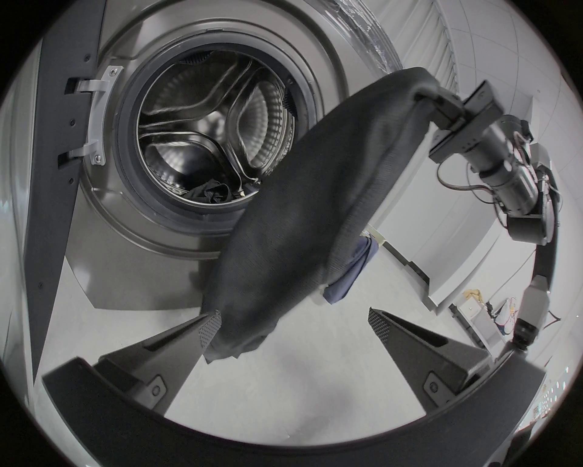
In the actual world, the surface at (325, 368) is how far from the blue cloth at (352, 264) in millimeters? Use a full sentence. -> The vector from the surface at (325, 368) to the blue cloth at (352, 264) has a length of 407 millimeters.
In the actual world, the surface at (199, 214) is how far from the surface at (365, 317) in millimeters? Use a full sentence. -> The vector from the surface at (199, 214) to the surface at (365, 317) has a length of 890 millimeters.
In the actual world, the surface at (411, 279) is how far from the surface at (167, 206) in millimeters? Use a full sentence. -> The vector from the surface at (411, 279) to the surface at (167, 206) has a length of 2353 millimeters.
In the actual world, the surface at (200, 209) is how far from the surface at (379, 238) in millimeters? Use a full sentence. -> The vector from the surface at (200, 209) to the surface at (379, 238) has a length of 901 millimeters.
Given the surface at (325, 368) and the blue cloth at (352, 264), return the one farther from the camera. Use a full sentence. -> Of the surface at (325, 368) and the blue cloth at (352, 264), the one sitting further away is the blue cloth at (352, 264).
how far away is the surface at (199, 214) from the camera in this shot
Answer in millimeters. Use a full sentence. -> The z-distance from the camera to the surface at (199, 214) is 285 millimeters.
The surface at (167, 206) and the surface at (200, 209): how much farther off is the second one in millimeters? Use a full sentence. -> The depth of the surface at (200, 209) minus the depth of the surface at (167, 206) comes out to 78 millimeters.
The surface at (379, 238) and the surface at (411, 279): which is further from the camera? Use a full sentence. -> For the surface at (379, 238) versus the surface at (411, 279), the deeper object is the surface at (411, 279).
